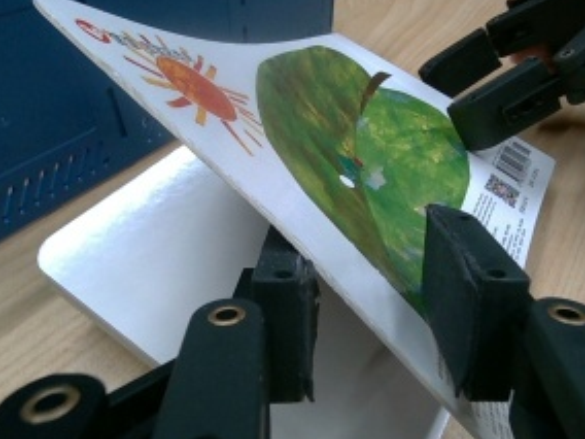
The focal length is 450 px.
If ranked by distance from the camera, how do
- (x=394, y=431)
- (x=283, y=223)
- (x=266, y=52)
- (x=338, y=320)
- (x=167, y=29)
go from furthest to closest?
(x=167, y=29) → (x=266, y=52) → (x=338, y=320) → (x=394, y=431) → (x=283, y=223)

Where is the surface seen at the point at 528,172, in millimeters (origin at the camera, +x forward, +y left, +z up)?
(200, -110, 22)

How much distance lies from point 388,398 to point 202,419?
80mm

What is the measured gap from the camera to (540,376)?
0.06m

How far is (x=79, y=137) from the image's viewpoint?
0.19m

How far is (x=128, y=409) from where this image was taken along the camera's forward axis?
6.3 cm

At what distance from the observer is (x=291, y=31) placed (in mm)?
274

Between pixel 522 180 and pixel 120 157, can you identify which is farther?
pixel 120 157

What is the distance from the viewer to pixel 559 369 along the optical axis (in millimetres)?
55

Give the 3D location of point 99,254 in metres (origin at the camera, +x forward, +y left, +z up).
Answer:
(0.146, 0.061, -0.011)

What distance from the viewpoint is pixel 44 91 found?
17.2 cm

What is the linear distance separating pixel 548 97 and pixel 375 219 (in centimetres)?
10.5

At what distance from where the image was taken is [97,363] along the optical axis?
153mm

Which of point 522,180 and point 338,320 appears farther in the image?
point 522,180

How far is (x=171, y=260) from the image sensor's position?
0.481 feet

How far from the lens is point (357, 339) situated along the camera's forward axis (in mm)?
138

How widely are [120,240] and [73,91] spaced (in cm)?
7.0

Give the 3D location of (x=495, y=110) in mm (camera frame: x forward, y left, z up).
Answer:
(175, -82, 44)

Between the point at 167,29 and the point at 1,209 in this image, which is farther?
the point at 167,29

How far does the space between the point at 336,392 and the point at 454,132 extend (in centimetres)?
12.8

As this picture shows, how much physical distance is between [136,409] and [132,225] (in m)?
0.10

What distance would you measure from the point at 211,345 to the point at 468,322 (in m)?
0.04

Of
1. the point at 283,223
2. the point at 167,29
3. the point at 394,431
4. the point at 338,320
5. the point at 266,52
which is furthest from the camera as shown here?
the point at 167,29
